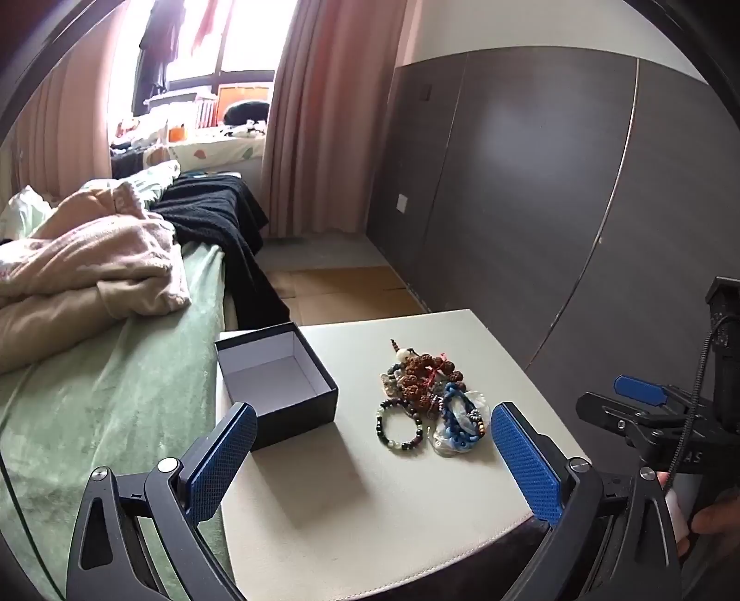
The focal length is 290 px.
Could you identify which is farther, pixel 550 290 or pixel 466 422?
pixel 550 290

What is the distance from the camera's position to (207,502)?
0.061 m

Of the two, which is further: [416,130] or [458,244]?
[416,130]

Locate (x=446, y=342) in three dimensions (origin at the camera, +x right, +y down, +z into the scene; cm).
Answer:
(11.6, 3.3, 43.4)

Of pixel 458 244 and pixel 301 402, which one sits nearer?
pixel 301 402

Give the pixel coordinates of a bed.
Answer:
[115, 393]

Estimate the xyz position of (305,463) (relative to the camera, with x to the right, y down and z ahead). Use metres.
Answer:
(-0.066, 0.140, 0.252)

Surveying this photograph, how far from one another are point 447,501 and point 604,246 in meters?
0.644

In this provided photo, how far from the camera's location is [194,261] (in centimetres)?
51.7

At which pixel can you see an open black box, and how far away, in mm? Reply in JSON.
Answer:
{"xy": [274, 378], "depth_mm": 324}

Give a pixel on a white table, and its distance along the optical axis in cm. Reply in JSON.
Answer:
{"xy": [370, 499], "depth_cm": 23.2}

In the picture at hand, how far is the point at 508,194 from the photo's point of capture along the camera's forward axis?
747 mm

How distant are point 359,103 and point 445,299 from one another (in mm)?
1143

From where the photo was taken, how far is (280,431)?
252 mm

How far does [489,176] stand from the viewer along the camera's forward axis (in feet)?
2.633

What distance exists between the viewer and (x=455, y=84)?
0.821 m

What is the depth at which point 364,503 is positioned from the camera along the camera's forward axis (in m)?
0.227

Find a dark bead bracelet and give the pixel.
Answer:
(399,427)

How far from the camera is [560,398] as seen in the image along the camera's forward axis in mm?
645

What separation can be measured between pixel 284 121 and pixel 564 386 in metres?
1.616

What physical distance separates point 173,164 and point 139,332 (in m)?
1.154

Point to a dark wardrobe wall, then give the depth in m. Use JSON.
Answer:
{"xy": [531, 184], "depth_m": 0.658}

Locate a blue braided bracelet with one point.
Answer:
(457, 418)
